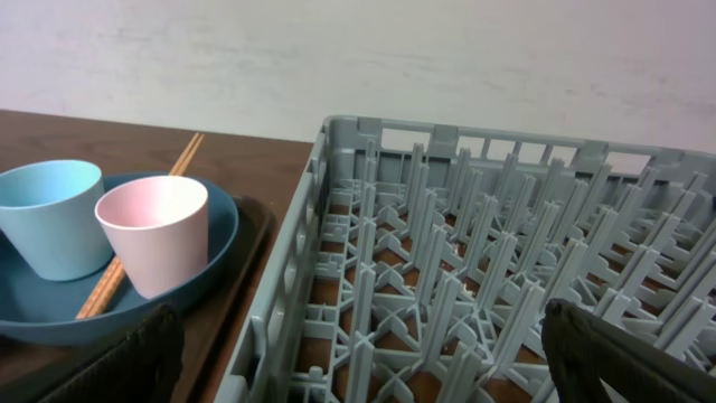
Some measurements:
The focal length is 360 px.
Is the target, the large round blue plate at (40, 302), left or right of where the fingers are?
Left, as far as I can tell.
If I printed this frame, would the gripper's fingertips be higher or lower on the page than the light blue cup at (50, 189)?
The gripper's fingertips are lower in the frame.
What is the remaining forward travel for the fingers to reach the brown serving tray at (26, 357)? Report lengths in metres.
Looks like 0.109 metres.
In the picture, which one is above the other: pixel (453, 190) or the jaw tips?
Pixel (453, 190) appears above the jaw tips in the picture.
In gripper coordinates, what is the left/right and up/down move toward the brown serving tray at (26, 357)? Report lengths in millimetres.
Go 229 millimetres left and 133 millimetres down.
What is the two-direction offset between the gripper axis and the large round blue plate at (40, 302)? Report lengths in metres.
It's 0.251 metres left and 0.122 metres down.
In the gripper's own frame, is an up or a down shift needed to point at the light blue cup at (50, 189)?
It's down in the gripper's frame.
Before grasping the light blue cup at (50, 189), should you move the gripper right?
No.
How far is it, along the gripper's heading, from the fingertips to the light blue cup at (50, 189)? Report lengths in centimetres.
Looks like 20.6 centimetres.
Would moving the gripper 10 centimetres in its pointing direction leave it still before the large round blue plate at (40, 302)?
Yes.
